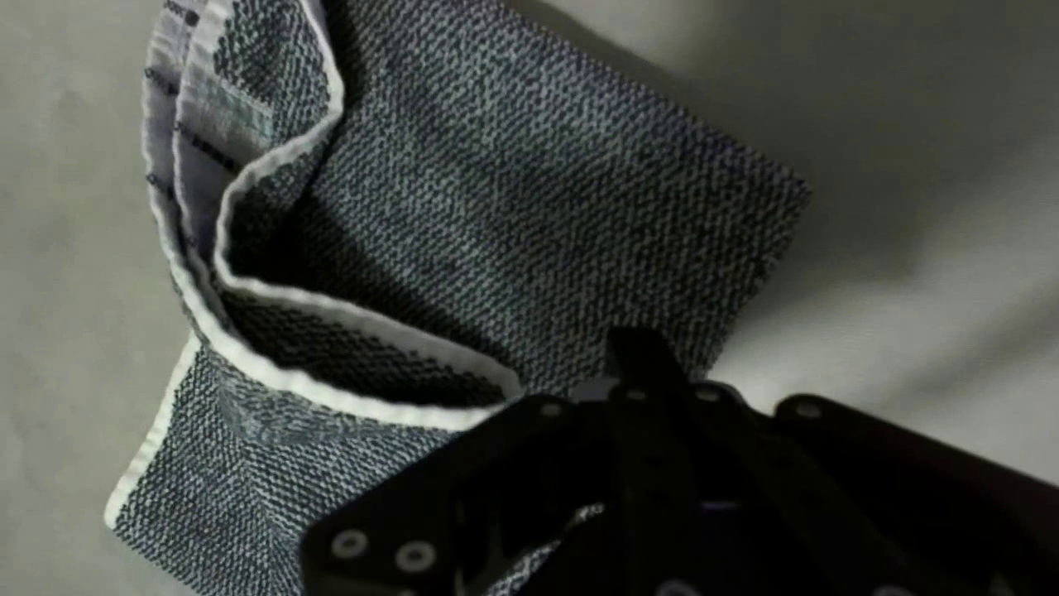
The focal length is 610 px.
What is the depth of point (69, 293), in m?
0.294
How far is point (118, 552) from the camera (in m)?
0.309
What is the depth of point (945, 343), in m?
0.180
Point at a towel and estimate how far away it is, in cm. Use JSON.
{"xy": [443, 201], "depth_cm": 20.8}
